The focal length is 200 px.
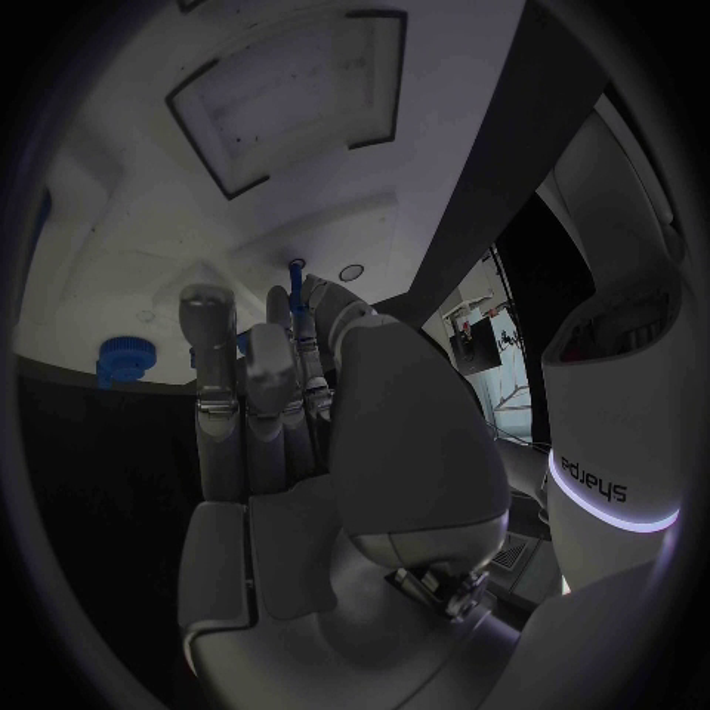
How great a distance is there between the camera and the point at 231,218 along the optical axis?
84mm

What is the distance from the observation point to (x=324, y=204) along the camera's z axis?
0.325 ft

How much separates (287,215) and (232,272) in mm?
52

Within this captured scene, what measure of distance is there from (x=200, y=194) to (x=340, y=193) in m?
0.071

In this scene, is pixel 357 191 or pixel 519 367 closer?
pixel 357 191

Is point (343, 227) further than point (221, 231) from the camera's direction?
Yes

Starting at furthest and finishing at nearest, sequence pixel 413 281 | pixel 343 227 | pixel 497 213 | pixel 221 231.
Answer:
pixel 413 281, pixel 497 213, pixel 343 227, pixel 221 231

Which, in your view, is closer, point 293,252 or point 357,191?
point 357,191

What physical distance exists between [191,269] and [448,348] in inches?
66.25

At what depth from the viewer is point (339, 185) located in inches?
3.55

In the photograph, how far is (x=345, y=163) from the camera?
0.259 feet

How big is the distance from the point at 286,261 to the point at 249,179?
70 millimetres

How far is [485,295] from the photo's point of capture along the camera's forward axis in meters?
1.414

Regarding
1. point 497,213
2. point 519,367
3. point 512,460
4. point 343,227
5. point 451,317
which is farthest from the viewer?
point 519,367

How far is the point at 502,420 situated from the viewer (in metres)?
3.156

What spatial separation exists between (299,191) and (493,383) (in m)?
4.253

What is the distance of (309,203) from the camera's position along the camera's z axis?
96mm

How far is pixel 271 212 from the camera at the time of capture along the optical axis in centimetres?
9.2

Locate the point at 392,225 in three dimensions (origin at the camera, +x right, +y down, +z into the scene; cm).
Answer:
(3.0, -7.2, 12.6)

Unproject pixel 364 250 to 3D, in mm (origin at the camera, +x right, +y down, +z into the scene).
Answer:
(12, -63, 144)

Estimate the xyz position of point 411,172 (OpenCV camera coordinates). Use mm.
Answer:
(36, -83, 93)

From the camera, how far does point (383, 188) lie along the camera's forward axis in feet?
0.325

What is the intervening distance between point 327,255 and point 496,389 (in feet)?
13.871
